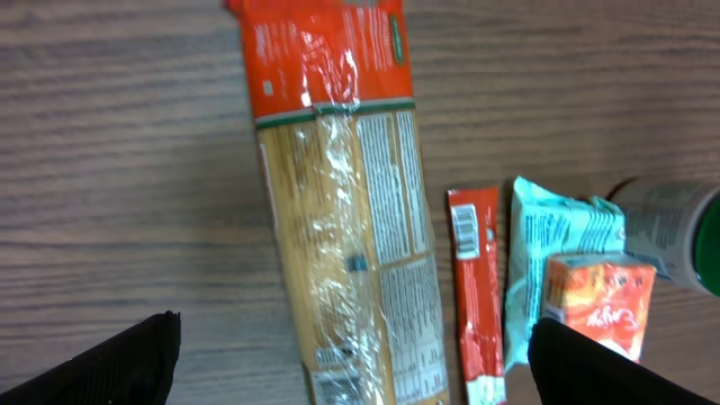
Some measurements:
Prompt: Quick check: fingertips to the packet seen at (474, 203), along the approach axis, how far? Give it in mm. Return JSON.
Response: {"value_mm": 132}

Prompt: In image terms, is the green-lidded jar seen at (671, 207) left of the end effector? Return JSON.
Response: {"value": false}

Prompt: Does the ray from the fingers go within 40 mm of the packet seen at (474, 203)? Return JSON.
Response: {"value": false}

